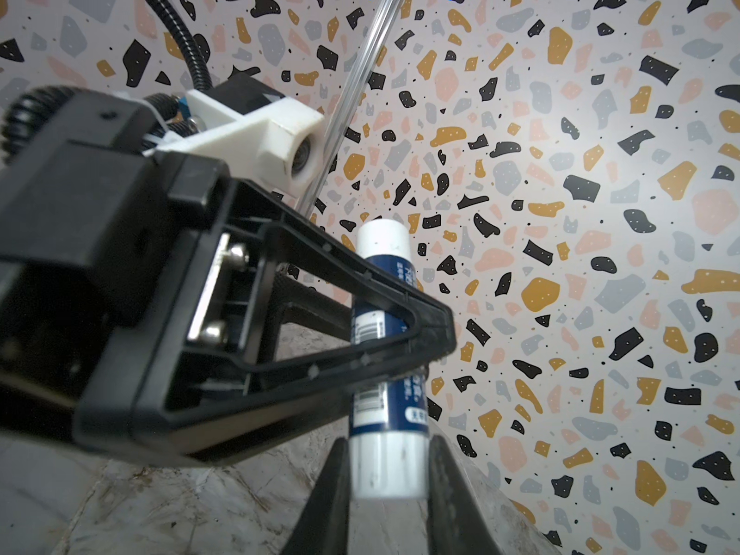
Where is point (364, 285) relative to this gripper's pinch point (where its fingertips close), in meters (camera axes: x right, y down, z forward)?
(-0.006, -0.047, 0.004)

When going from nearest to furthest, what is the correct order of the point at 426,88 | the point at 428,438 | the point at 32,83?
the point at 428,438
the point at 32,83
the point at 426,88

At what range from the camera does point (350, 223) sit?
0.789 m

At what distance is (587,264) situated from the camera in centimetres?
52.2

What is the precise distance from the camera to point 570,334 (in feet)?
1.765

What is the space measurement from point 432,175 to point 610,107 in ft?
1.074

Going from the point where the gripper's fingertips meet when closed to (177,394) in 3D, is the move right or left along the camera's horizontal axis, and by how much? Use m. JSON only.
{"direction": "left", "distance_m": 0.044}

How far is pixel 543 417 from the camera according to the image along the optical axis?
1.851ft

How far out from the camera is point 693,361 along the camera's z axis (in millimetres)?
448

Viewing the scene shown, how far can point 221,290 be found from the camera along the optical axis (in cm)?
8.1

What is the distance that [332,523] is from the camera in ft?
0.214

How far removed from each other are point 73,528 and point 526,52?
0.867 m

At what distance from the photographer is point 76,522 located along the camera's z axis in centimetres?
29.5

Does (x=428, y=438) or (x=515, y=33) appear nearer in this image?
(x=428, y=438)

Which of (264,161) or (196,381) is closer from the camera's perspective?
(196,381)

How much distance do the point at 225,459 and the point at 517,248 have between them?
0.596 m

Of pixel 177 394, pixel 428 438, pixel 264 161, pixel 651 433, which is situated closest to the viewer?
pixel 177 394

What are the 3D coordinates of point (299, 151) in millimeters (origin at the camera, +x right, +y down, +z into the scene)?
(-33, -56, 148)

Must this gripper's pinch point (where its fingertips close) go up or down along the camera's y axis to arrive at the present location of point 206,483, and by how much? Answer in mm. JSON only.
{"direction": "down", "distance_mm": 167}

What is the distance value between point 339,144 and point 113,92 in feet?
1.439

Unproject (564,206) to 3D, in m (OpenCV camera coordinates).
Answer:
(0.352, -0.120, 0.541)

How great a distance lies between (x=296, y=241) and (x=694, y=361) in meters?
0.641

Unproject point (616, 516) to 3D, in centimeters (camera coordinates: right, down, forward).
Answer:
(41.7, 37.6, 50.3)

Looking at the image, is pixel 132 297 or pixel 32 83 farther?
pixel 32 83

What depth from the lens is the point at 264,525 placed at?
1.174 feet

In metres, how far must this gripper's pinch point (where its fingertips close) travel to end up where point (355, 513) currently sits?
0.403

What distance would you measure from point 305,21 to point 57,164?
71.7cm
